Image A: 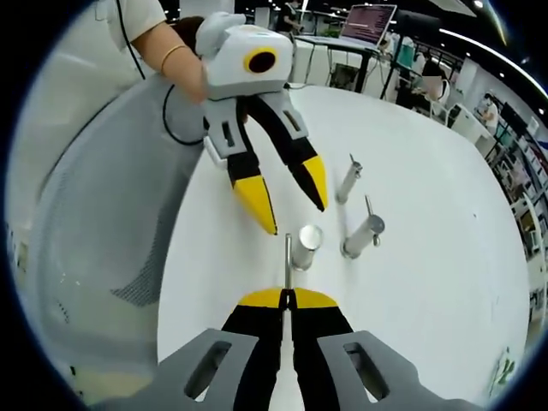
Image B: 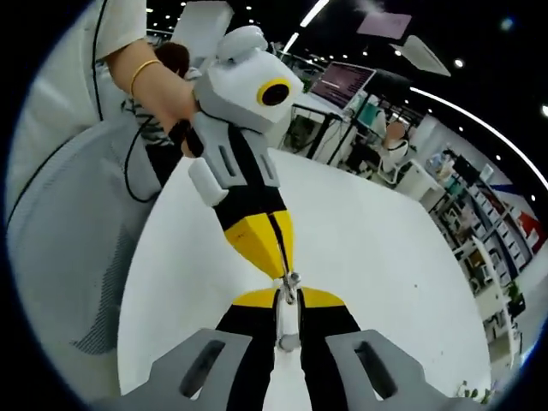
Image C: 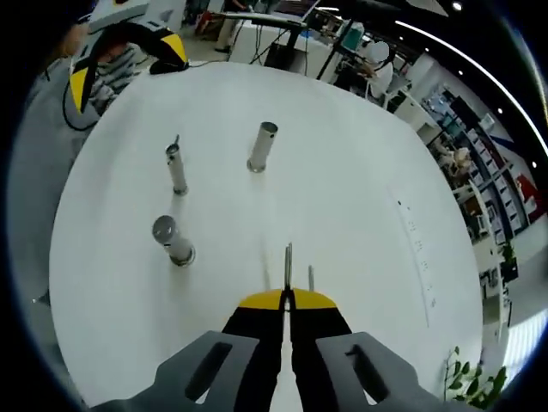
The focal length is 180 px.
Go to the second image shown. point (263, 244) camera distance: 11.0cm
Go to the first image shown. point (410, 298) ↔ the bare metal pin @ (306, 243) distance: 16.7cm
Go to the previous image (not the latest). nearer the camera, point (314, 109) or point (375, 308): point (375, 308)
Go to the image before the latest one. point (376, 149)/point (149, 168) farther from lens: point (376, 149)
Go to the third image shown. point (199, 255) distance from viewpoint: 16.1cm
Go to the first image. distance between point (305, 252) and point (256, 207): 5.3cm
